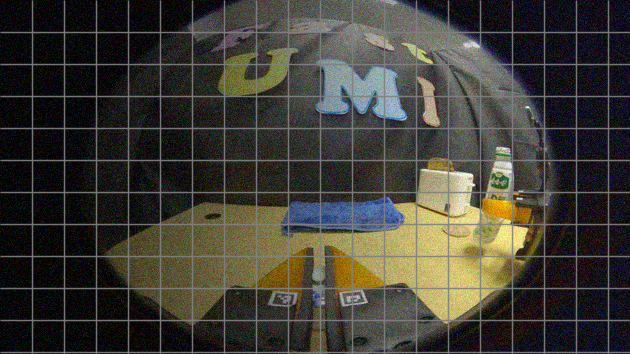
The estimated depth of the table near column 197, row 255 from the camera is 231 millimetres.
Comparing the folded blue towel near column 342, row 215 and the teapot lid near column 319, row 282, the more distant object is the folded blue towel.
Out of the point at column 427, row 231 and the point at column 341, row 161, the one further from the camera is the point at column 341, row 161.
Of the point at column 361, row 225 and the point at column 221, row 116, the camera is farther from the point at column 221, row 116.
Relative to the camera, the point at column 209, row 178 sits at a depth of 567 millimetres.
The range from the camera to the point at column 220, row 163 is 552 millimetres.
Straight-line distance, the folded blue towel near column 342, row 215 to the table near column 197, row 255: 394 millimetres.
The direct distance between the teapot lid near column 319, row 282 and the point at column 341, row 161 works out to 530 millimetres.
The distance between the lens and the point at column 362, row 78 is 518 millimetres.
